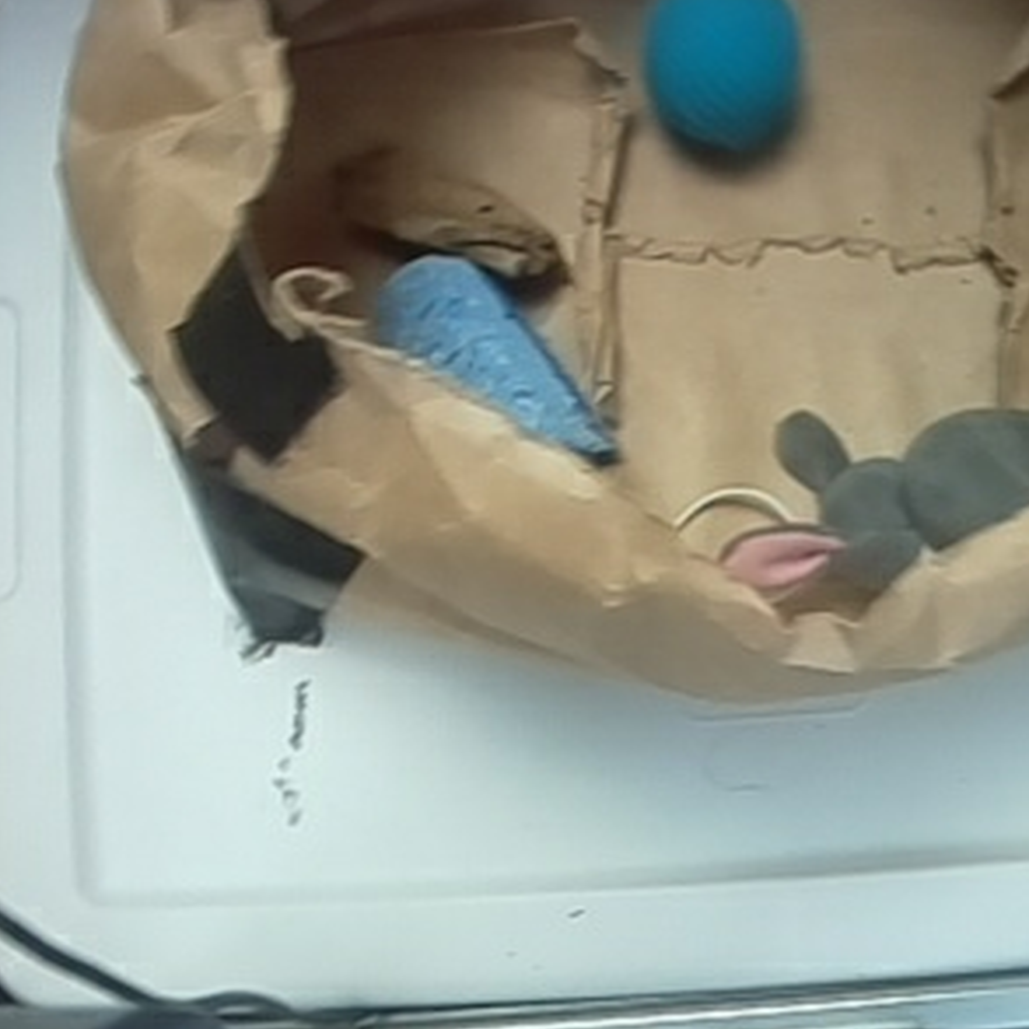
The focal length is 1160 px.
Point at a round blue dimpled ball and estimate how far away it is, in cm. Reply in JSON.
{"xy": [726, 26], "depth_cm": 27.8}
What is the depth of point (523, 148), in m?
0.294
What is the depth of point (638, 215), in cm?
29.7
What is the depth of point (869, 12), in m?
0.299
